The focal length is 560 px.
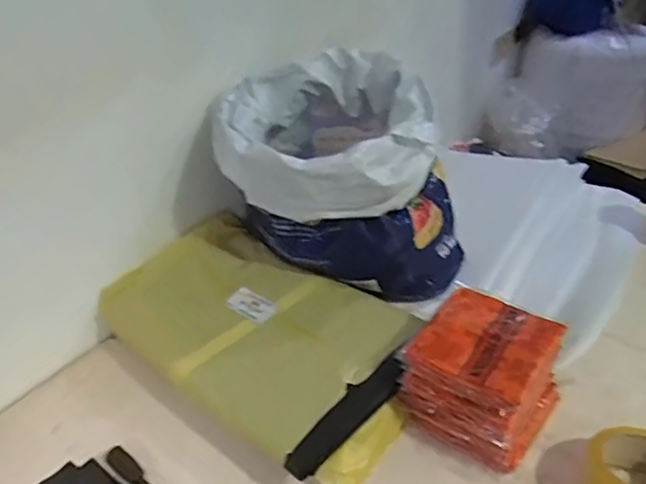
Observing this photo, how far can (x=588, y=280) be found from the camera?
3.403 ft

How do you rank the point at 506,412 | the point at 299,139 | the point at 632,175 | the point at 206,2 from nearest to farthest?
the point at 506,412 → the point at 299,139 → the point at 206,2 → the point at 632,175

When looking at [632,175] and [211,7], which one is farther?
[632,175]

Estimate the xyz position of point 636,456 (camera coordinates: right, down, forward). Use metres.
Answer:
(0.326, 0.222, 0.585)

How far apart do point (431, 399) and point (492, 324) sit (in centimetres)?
10.7

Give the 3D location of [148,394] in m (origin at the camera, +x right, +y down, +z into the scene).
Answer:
(-0.232, 0.203, 0.751)

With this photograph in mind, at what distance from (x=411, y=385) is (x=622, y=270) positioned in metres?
0.56

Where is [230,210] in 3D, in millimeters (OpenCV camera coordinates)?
(-149, -51, 909)

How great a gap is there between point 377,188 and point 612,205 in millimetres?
539

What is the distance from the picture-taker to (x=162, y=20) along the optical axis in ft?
3.91

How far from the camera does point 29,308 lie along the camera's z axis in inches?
28.84

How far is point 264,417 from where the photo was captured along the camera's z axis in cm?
64.3

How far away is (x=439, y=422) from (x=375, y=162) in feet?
1.02

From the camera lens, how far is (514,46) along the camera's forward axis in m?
1.64

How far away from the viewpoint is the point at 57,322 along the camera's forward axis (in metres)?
0.75

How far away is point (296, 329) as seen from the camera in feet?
2.38

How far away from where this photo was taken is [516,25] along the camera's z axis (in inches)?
64.33

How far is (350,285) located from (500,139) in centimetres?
97.3

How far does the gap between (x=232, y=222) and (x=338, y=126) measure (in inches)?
9.90

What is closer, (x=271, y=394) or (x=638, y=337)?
(x=271, y=394)

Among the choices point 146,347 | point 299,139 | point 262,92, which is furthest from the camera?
point 299,139

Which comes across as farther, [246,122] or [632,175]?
[632,175]

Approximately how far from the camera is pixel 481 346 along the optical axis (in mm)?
600
